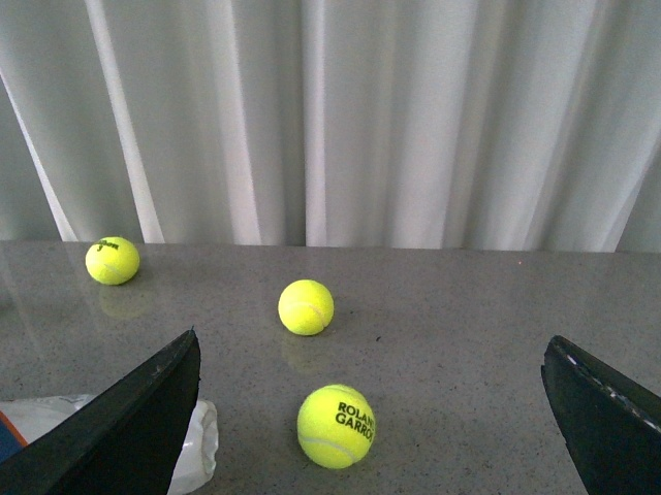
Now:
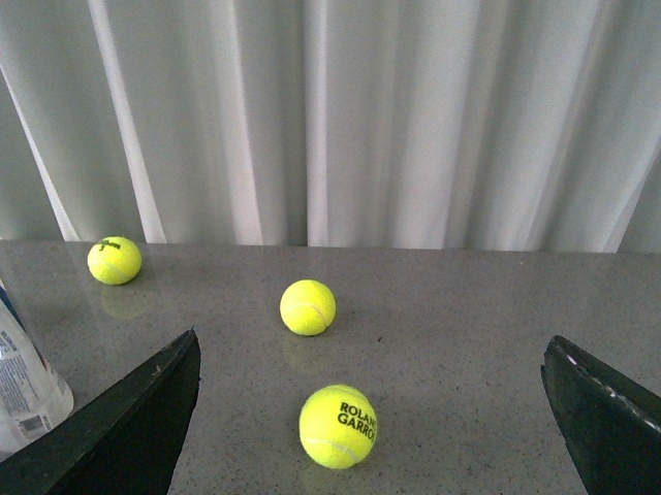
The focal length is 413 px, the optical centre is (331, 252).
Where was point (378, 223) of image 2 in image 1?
[377, 223]
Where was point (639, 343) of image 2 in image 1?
[637, 343]
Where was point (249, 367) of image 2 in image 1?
[247, 367]
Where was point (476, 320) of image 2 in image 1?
[474, 319]
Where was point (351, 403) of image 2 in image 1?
[349, 403]
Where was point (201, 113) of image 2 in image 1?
[200, 114]
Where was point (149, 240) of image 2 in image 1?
[147, 241]
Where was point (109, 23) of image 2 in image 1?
[107, 23]
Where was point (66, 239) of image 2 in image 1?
[64, 240]
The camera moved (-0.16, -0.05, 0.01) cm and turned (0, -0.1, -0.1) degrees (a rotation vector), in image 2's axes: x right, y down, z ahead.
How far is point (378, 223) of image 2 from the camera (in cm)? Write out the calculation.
In image 1: (377, 223)
Lens distortion: small
Corrected for the turn = (377, 223) rotated by (0, 0.1, 0.1) degrees = (378, 223)
Shift in x = 378 - 378 = 0 px, too small to triangulate
Estimated depth ≈ 73.2 cm
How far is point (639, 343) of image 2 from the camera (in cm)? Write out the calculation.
In image 1: (637, 343)
Lens distortion: small
Corrected for the turn = (637, 343) rotated by (0, 0.1, 0.1) degrees = (638, 344)
Shift in x = 638 - 639 = -1 px, too small to triangulate
Estimated depth ≈ 51.1 cm
